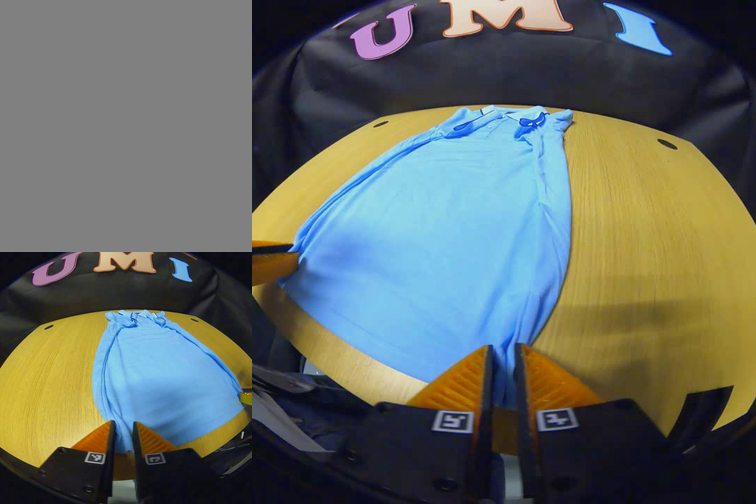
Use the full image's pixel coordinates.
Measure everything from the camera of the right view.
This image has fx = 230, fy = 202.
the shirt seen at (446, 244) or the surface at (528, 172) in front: The shirt seen at (446, 244)
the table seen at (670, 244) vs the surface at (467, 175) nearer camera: The table seen at (670, 244)
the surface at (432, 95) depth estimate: 54.6 cm
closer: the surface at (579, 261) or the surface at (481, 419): The surface at (481, 419)
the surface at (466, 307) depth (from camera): 16.4 cm
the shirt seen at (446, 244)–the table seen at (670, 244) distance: 23.3 cm
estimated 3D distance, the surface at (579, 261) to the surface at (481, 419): 15.8 cm
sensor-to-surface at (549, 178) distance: 26.3 cm
